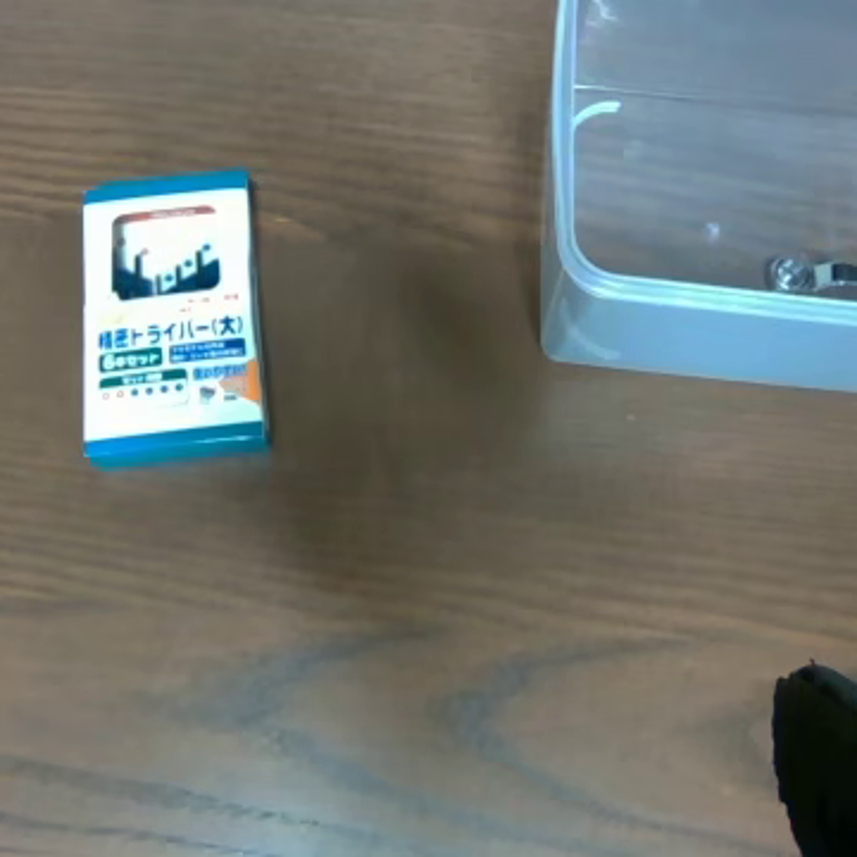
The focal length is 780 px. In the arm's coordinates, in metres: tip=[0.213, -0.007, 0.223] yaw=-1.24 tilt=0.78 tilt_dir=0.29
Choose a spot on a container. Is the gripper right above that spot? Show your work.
Container: at (853, 203)
Going straight down, the gripper lands at: (377, 693)
Error right in the picture ≈ 0.241 m
Error up in the picture ≈ 0.239 m
Picture right, in the arm's axes = (cos(yaw), sin(yaw)) = (cos(-1.24), sin(-1.24)) = (0.325, -0.946)
Picture up, in the arm's axes = (-sin(yaw), cos(yaw)) = (0.946, 0.325)
Move = error right × picture right + error up × picture up = 0.241 × (0.325, -0.946) + 0.239 × (0.946, 0.325) = (0.304, -0.150) m
New position = tip + move = (0.213, -0.007) + (0.304, -0.150) = (0.517, -0.157) m
Length of the move = √(0.304² + (-0.150)²) = 0.339 m
Lined up (within 0.02 m)? 0.339 ≥ 0.02, so no
